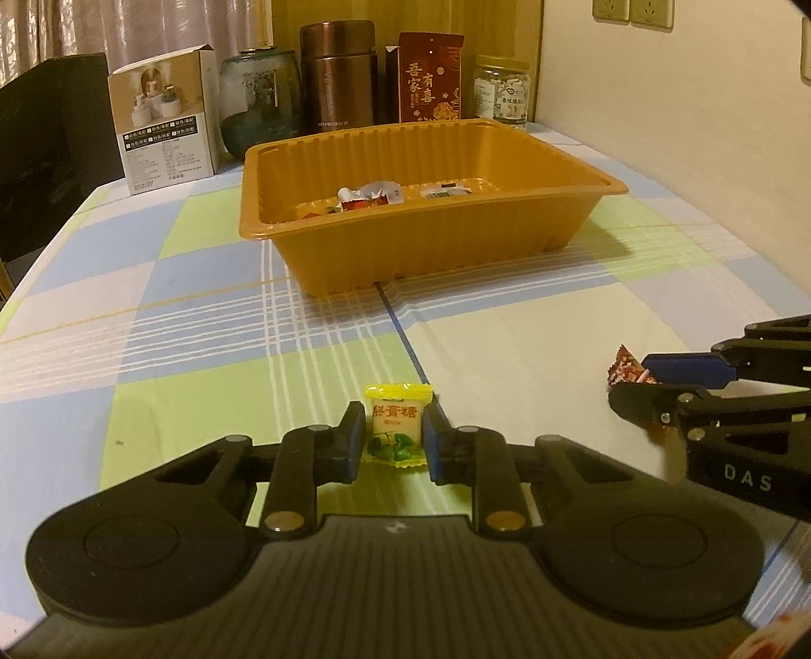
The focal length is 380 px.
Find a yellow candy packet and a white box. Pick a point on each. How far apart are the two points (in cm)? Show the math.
Yellow candy packet: at (397, 429), depth ≈ 14.8 cm
White box: at (162, 122), depth ≈ 36.9 cm
Offset in the image plane ≈ 42.0 cm
Depth offset = 36.9 - 14.8 = 22.1 cm
Distance = √(offset in the image plane² + depth offset²) = √(42.0² + 22.1²) = 47.5 cm
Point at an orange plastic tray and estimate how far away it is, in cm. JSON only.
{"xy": [431, 244], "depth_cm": 23.0}
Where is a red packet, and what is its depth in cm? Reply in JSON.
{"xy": [430, 76], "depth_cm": 48.0}
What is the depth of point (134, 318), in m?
0.224
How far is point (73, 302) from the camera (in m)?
0.238
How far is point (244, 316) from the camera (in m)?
0.227
